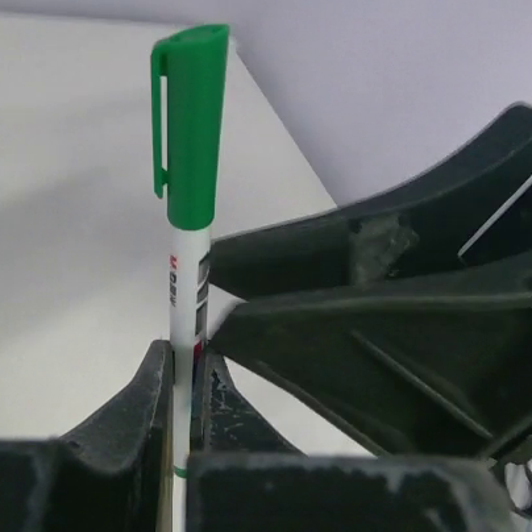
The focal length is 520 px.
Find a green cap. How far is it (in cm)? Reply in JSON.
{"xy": [190, 58], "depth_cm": 9.1}
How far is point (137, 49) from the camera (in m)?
0.58
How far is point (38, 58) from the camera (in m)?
0.48
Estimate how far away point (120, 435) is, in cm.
8.4
